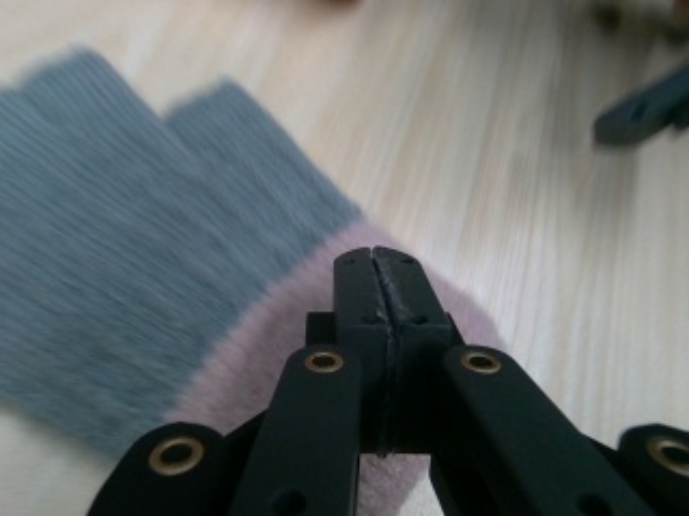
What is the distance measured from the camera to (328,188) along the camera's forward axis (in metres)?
0.150

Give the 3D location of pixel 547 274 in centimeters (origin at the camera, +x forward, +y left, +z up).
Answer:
(15.5, -6.7, -0.5)

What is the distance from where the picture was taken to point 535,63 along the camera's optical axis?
20.0 centimetres

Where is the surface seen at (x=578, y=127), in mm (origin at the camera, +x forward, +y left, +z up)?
(189, -93, 52)

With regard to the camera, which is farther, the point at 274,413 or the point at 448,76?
the point at 448,76

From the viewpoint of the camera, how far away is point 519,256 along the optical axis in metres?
0.155

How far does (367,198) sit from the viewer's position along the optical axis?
0.152 m

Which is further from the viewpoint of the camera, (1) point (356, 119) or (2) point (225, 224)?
(1) point (356, 119)

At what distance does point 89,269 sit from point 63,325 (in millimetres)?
16

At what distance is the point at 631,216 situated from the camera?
175 mm

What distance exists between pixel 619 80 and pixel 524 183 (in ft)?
0.281

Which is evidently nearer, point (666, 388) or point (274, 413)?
point (274, 413)

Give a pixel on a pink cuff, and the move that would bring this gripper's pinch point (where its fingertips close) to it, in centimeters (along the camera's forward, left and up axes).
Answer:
(263, 351), offset (1.0, 2.8, -1.7)

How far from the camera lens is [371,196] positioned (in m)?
0.152

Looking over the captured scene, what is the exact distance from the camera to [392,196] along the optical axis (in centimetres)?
15.4

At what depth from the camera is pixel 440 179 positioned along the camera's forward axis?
0.531 ft

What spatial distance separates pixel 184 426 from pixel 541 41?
0.713ft

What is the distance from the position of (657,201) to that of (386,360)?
15.7cm
